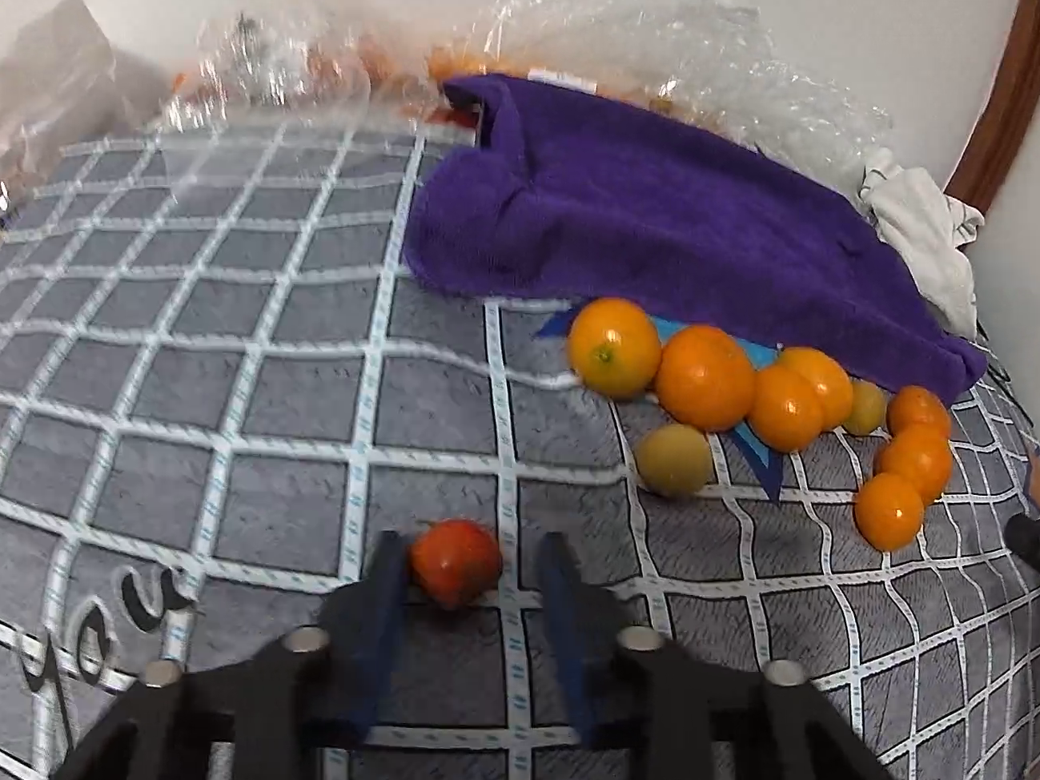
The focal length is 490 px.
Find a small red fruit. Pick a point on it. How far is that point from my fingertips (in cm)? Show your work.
Where the fingertips would meet: at (470, 549), depth ≈ 13.1 cm
Small red fruit: at (455, 570), depth ≈ 10.7 cm
Ahead = object depth - fingertip depth = 10.7 - 13.1 = -2.4 cm
Right of the fingertips ≈ -0.3 cm
Down from the fingertips ≈ -0.1 cm
Distance = √(ahead² + right² + down²) = √((-2.4)² + (-0.3)² + (-0.1)²) = 2.4 cm
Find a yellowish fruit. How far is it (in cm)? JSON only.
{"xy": [673, 462], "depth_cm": 13.9}
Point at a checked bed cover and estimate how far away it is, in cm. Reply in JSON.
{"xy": [158, 386], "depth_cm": 14.1}
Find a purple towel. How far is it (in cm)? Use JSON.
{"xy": [639, 225], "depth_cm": 17.7}
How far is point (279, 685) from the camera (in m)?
0.06
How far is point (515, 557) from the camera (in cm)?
12.9
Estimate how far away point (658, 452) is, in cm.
14.2
